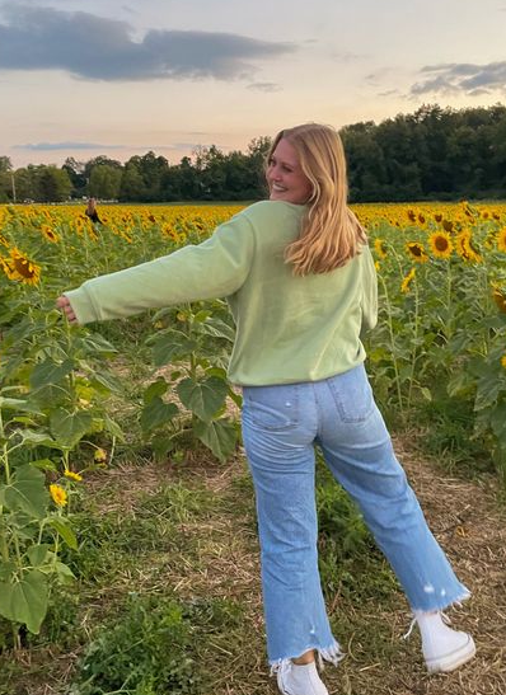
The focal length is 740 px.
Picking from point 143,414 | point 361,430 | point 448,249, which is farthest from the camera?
point 448,249

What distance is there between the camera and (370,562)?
2885 millimetres

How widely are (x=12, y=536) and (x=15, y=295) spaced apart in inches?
145

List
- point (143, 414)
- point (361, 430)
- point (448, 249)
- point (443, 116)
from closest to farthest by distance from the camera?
1. point (361, 430)
2. point (143, 414)
3. point (448, 249)
4. point (443, 116)

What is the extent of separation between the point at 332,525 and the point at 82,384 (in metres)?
1.37

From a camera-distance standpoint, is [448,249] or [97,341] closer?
[97,341]

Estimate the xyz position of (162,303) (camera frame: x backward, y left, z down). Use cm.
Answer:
(-182, 22, -11)

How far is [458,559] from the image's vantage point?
2.99 metres

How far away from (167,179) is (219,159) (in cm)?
310

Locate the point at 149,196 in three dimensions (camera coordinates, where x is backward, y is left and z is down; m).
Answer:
(-38.09, 5.29, -7.72)

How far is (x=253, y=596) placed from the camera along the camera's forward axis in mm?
2745

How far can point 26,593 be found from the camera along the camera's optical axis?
2188 mm

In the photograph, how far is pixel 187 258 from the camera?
1.81 m

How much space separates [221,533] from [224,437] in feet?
2.05

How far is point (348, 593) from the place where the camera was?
2.71 m

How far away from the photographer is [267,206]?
188 cm

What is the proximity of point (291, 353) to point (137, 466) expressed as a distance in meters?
2.07

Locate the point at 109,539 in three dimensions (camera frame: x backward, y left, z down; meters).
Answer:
(-3.07, 0.59, 0.79)

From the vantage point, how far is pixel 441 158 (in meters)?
43.4

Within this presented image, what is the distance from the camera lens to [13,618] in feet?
7.01

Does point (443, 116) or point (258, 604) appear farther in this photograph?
point (443, 116)

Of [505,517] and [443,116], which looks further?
[443,116]

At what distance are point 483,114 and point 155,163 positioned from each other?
2086 centimetres
